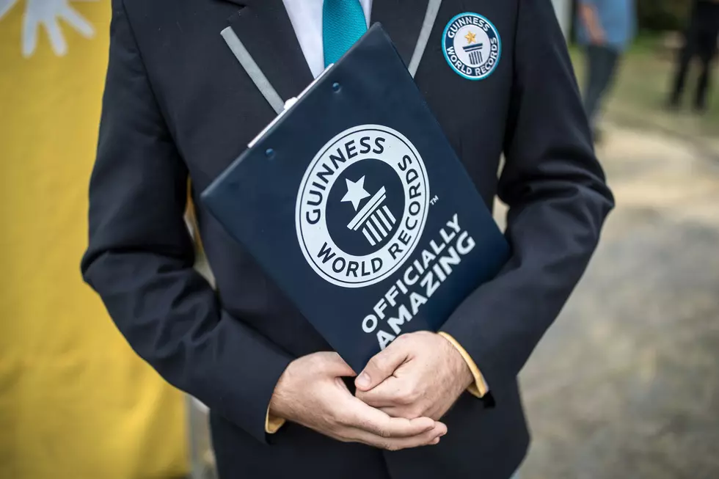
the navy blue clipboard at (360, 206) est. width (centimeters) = 23
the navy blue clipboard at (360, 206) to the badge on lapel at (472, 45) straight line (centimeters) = 24
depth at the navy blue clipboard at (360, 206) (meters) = 0.96
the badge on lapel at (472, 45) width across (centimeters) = 8
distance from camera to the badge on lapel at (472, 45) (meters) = 1.06
